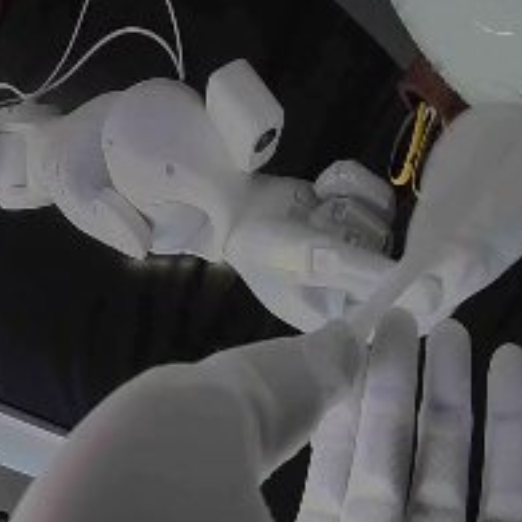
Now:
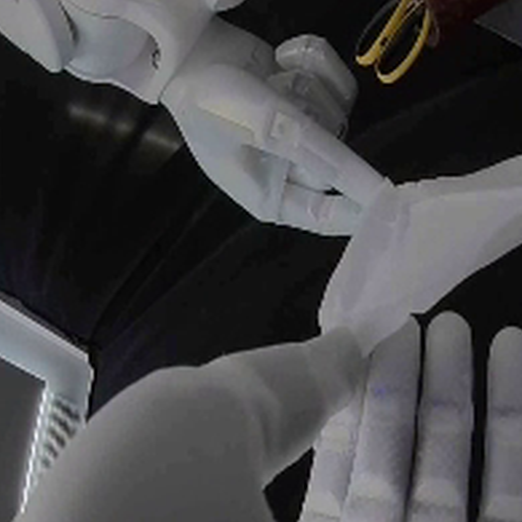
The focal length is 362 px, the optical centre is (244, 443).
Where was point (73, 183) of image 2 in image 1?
[152, 338]
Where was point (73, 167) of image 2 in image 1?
[150, 324]
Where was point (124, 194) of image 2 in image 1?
[200, 336]
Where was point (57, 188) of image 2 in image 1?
[138, 345]
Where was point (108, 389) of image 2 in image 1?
hidden
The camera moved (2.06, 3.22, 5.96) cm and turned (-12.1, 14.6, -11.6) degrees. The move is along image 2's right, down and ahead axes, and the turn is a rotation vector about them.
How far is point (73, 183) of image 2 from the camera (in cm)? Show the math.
Match in image 1: (152, 338)
Lens distortion: too large to triangulate
Depth by eye ≈ 92.3 cm
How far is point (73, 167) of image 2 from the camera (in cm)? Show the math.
Match in image 1: (150, 324)
Lens distortion: too large to triangulate
Depth by eye ≈ 88.4 cm
